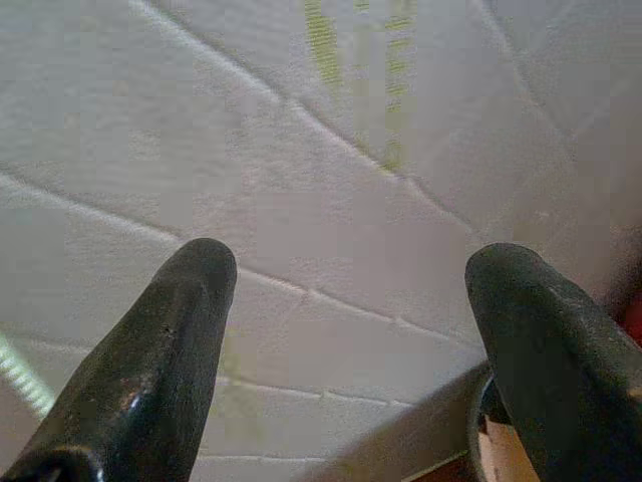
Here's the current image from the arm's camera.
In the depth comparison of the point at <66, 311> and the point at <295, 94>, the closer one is the point at <295, 94>.
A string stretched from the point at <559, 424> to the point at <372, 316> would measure 12 inches.
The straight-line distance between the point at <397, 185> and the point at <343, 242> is 2 inches.
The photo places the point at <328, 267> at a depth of 12 inches.
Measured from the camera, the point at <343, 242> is 11 inches away.
